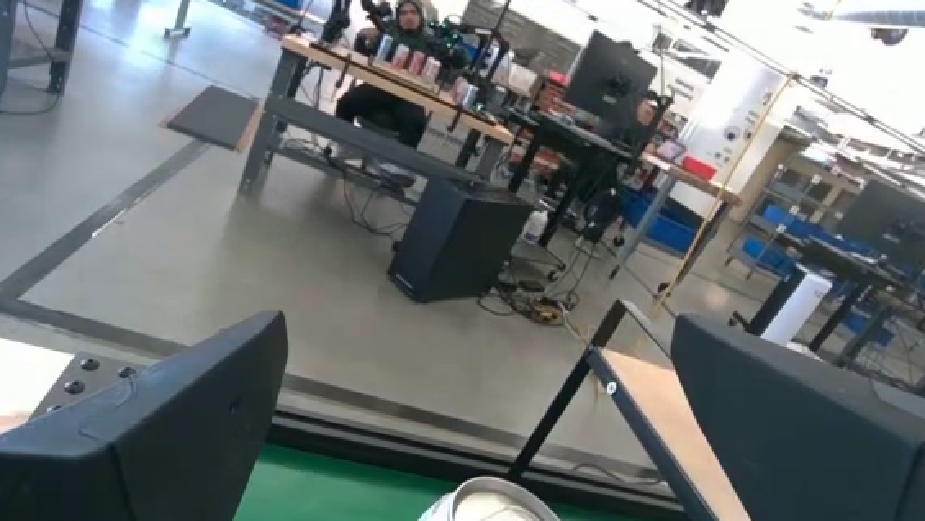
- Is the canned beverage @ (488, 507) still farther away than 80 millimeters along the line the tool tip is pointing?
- yes
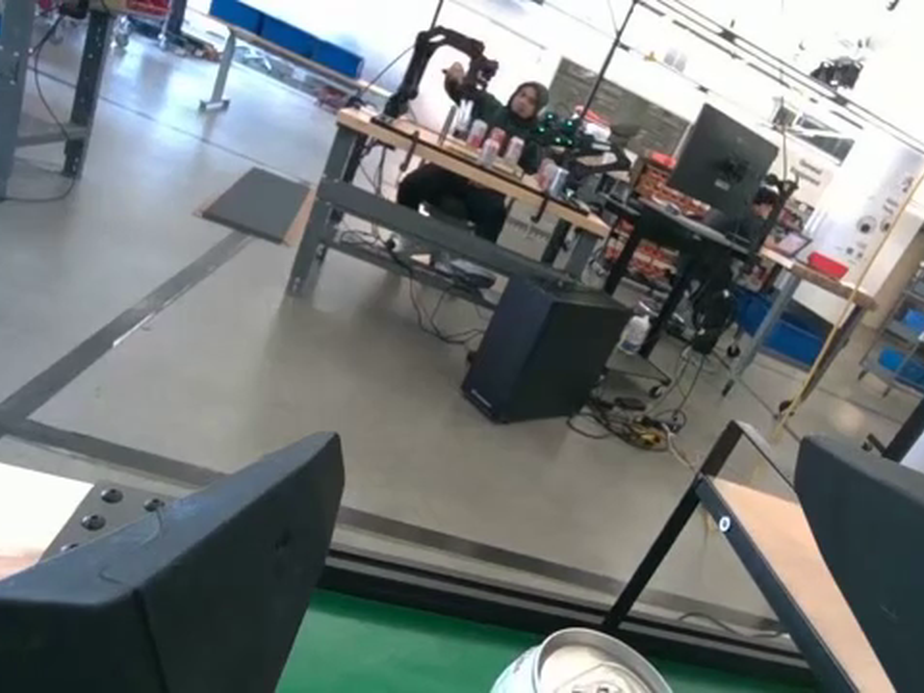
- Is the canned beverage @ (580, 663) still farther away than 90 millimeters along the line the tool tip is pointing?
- yes
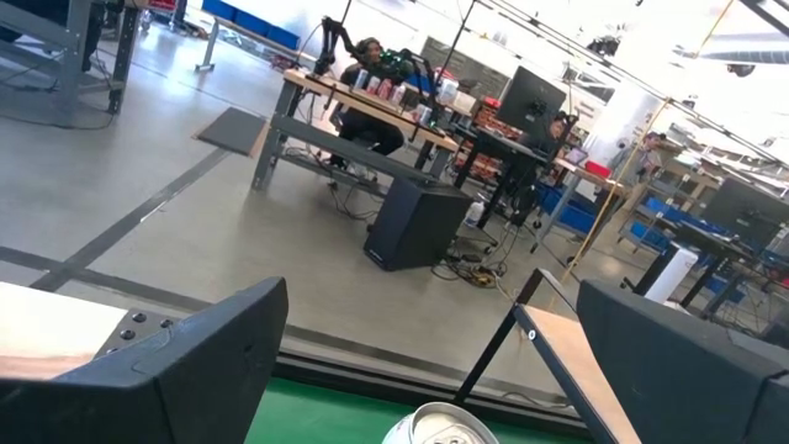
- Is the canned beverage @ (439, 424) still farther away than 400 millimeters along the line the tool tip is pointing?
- no
